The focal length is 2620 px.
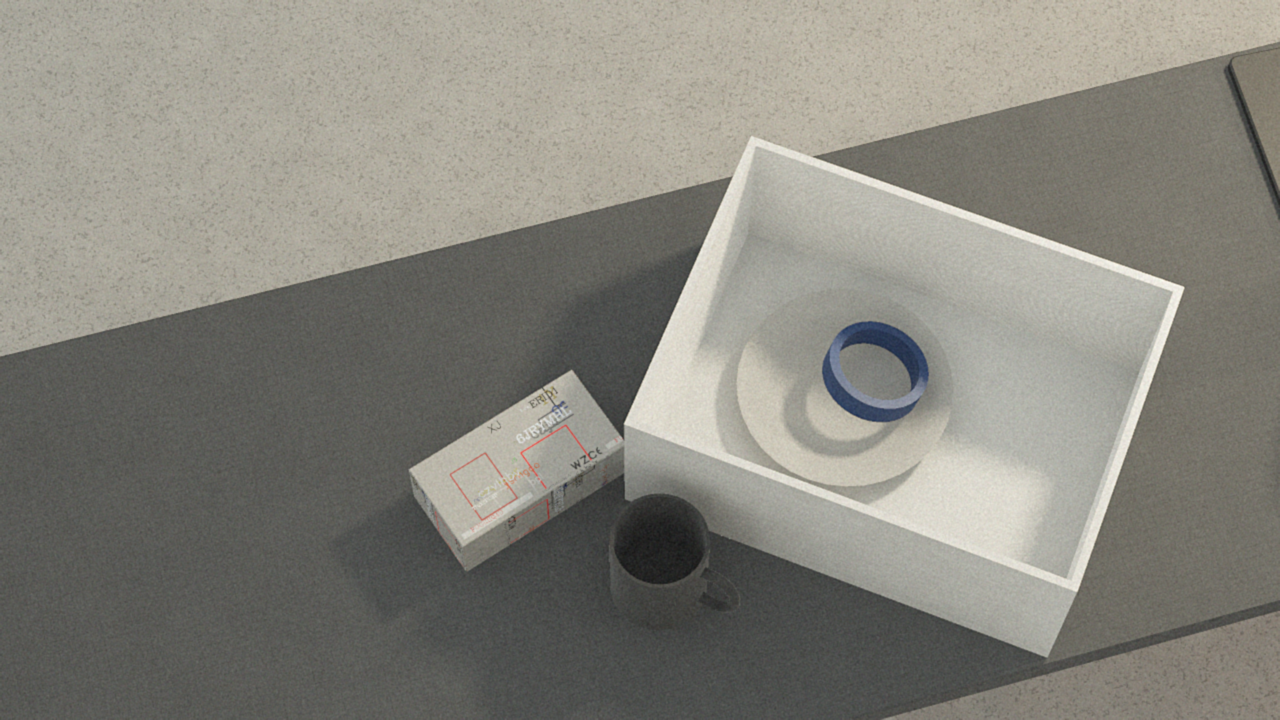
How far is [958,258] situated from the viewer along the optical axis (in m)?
2.36

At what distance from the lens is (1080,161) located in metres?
2.51

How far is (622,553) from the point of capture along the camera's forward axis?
232.4 cm

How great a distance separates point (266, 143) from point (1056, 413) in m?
1.27

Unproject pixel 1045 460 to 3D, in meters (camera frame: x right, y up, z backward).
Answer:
(0.368, -0.091, -2.375)

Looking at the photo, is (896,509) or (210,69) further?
(210,69)

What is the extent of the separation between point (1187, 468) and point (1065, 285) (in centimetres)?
20.9

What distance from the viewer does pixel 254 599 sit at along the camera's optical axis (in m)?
2.32

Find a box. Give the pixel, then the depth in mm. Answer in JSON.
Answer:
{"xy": [518, 470], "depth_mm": 2304}

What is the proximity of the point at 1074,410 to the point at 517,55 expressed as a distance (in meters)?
1.18

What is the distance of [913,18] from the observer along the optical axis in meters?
3.37

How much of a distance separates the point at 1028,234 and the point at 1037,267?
0.146 feet

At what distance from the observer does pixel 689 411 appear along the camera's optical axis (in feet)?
7.86

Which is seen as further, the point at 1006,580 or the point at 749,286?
the point at 749,286

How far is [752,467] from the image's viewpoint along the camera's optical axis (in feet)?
7.19

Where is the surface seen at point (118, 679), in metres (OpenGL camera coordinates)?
(-0.456, -0.279, -2.289)

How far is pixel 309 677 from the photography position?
229.0cm

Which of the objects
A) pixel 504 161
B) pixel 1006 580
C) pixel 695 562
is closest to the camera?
pixel 1006 580
